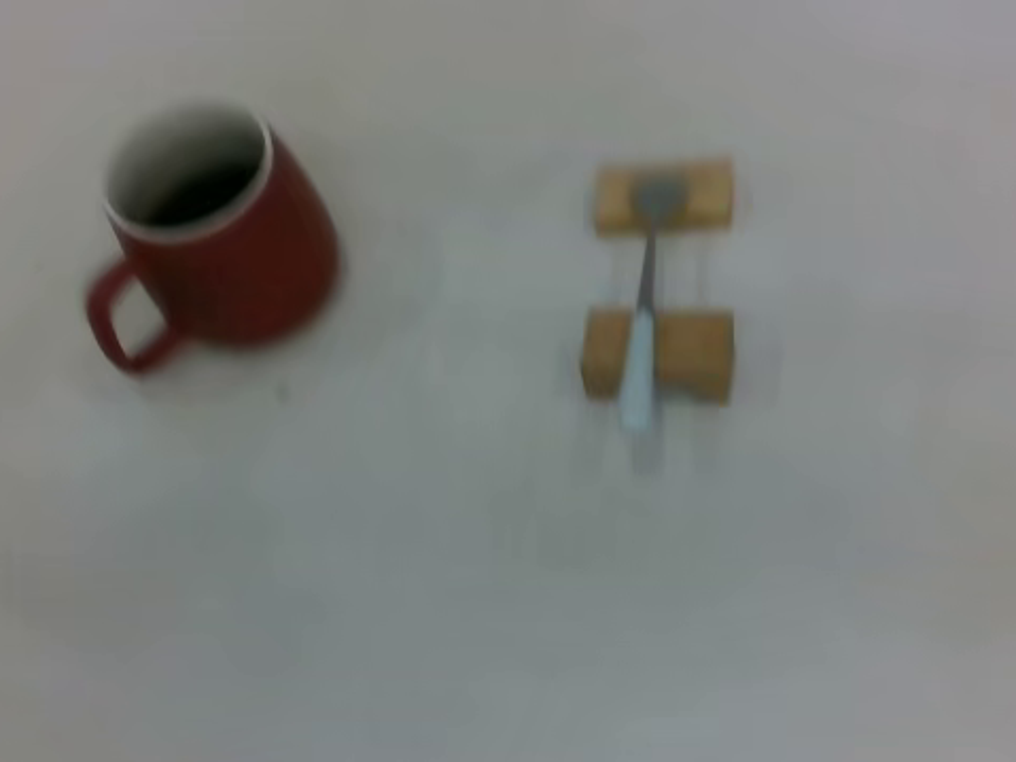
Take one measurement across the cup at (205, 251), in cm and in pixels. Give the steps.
Physical span ≈ 10.4 cm
Edge pixels: (172, 112), (228, 345)
Apparent span = √((228 - 172)² + (345 - 112)²) = 240 px
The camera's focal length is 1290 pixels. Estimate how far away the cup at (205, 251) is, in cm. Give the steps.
Distance from the camera = focal length · physical span / apparent span = 1290 · 10.4 / 240 = 55.9 cm
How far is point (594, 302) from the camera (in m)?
0.585
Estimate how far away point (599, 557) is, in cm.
52.8
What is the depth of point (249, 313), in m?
0.580
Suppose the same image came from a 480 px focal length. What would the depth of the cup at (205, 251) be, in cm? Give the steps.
Distance from the camera = focal length · physical span / apparent span = 480 · 10.4 / 240 = 20.8 cm
